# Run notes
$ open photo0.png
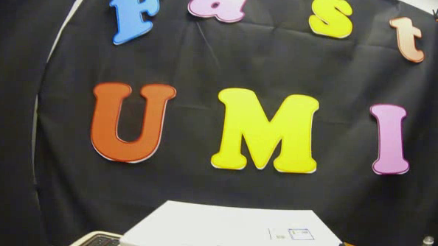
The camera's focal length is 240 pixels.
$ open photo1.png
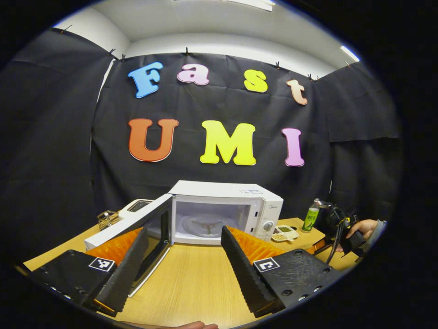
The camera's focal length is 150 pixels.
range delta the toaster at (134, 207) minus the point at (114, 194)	-10.5 inches
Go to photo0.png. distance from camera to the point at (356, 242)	23.9 inches
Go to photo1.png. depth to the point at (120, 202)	28.3 inches
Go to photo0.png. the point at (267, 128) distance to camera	28.7 inches
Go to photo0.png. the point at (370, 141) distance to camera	26.1 inches
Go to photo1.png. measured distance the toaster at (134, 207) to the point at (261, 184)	27.3 inches
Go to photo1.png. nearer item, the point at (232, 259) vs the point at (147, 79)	the point at (232, 259)
